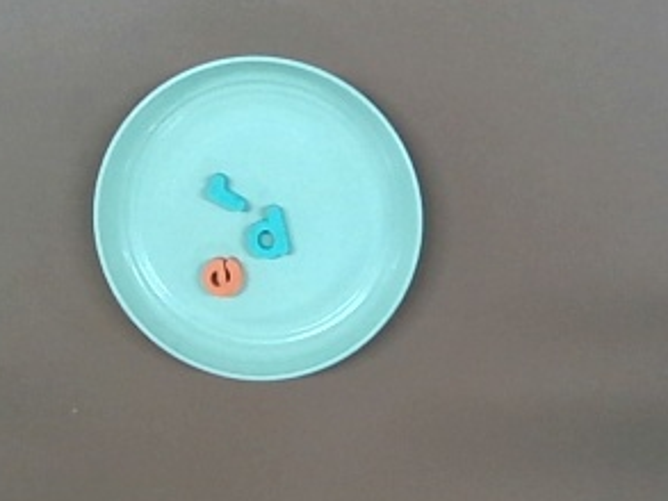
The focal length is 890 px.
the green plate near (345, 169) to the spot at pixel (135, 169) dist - 128 millimeters
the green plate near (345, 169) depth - 546 millimeters
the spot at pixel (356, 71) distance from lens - 540 millimeters
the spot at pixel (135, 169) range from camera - 544 millimeters
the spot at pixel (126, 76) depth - 545 millimeters
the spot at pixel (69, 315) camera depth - 577 millimeters
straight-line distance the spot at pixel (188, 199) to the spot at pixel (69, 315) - 113 millimeters
